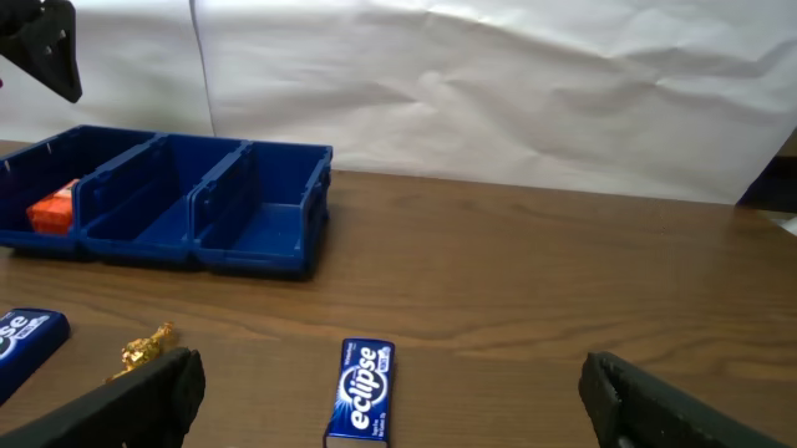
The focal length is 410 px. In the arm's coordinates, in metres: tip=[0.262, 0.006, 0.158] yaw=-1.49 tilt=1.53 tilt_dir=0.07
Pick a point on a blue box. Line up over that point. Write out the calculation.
Blue box: at (358, 428)
Where the gripper would land: below the image
Gap right in the image ≈ -0.013 m
Gap up in the image ≈ 0.075 m
Image right, in the arm's axes = (cos(yaw), sin(yaw)) = (cos(-1.49), sin(-1.49)) = (0.081, -0.997)
Image up, in the arm's axes = (-sin(yaw), cos(yaw)) = (0.997, 0.081)
Move = gap right * image right + gap up * image up = -0.013 * (0.081, -0.997) + 0.075 * (0.997, 0.081) = (0.074, 0.019) m
Target = tip + move = (0.262, 0.006) + (0.074, 0.019) = (0.336, 0.025) m
Length of the move = sqrt(0.074^2 + 0.019^2) = 0.076 m
Already lined up (within 0.02 m)? 0.076 >= 0.02, so no
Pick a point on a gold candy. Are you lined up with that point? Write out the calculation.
Gold candy: at (145, 349)
Where the gripper would land: below the image
Gap right in the image ≈ -0.167 m
Gap up in the image ≈ 0.128 m
Image right, in the arm's axes = (cos(yaw), sin(yaw)) = (cos(-1.49), sin(-1.49)) = (0.081, -0.997)
Image up, in the arm's axes = (-sin(yaw), cos(yaw)) = (0.997, 0.081)
Move = gap right * image right + gap up * image up = -0.167 * (0.081, -0.997) + 0.128 * (0.997, 0.081) = (0.114, 0.177) m
Target = tip + move = (0.262, 0.006) + (0.114, 0.177) = (0.376, 0.183) m
Length of the move = sqrt(0.114^2 + 0.177^2) = 0.211 m
Lined up (within 0.02 m)? 0.211 >= 0.02, so no
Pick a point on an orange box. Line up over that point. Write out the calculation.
Orange box: at (47, 212)
Where the gripper would land: below the image
Gap right in the image ≈ -0.317 m
Gap up in the image ≈ 0.254 m
Image right, in the arm's axes = (cos(yaw), sin(yaw)) = (cos(-1.49), sin(-1.49)) = (0.081, -0.997)
Image up, in the arm's axes = (-sin(yaw), cos(yaw)) = (0.997, 0.081)
Move = gap right * image right + gap up * image up = -0.317 * (0.081, -0.997) + 0.254 * (0.997, 0.081) = (0.228, 0.337) m
Target = tip + move = (0.262, 0.006) + (0.228, 0.337) = (0.490, 0.343) m
Length of the move = sqrt(0.228^2 + 0.337^2) = 0.407 m
Already lined up (within 0.02 m)? 0.407 >= 0.02, so no
